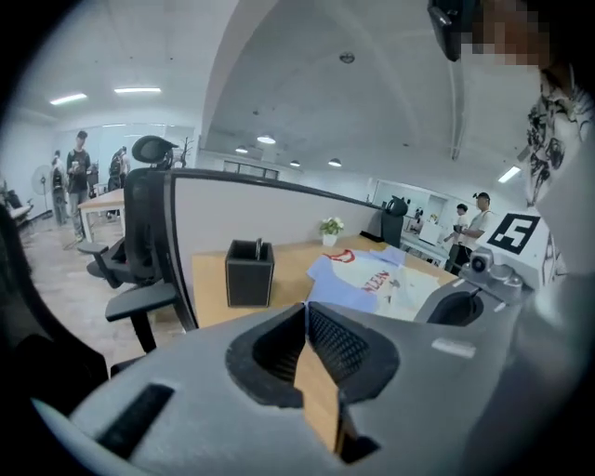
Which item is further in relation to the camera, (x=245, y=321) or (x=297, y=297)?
(x=297, y=297)

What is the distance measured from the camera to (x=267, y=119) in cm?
406.7

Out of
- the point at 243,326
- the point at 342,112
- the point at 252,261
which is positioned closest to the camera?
the point at 243,326

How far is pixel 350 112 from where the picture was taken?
307.4 cm

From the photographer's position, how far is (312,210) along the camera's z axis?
2.146 ft

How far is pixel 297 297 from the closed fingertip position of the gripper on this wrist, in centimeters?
24.5

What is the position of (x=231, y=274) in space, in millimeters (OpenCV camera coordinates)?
(-124, 70, 224)

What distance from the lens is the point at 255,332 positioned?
0.201ft

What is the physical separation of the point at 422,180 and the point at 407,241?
4668 mm

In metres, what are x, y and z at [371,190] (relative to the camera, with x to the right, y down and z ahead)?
(3.015, -1.965, 5.627)

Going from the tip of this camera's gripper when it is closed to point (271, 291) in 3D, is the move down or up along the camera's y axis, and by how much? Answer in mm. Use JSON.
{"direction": "down", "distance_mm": 88}

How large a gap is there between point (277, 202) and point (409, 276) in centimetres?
64.1

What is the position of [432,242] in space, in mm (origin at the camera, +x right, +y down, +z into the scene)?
(1745, 97, 1479)

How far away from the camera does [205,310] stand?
22.7cm

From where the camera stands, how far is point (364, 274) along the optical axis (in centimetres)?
49.1

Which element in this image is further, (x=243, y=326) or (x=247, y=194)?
(x=247, y=194)

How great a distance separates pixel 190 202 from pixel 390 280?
0.721 meters

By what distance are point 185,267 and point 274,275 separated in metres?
0.309

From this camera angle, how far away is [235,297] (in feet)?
0.808

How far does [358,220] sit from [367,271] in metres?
0.552

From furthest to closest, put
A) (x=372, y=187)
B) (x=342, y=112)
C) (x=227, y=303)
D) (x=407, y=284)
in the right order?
(x=372, y=187), (x=342, y=112), (x=407, y=284), (x=227, y=303)

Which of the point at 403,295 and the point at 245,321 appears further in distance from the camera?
the point at 403,295

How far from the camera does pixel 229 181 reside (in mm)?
381

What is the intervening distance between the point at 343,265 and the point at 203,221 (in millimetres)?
515

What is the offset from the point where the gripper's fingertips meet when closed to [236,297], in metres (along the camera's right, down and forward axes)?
(-0.137, 0.070, 0.137)

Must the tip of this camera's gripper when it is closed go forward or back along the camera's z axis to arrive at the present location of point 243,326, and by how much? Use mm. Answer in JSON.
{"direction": "back", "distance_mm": 45}

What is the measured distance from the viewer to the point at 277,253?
1.732ft
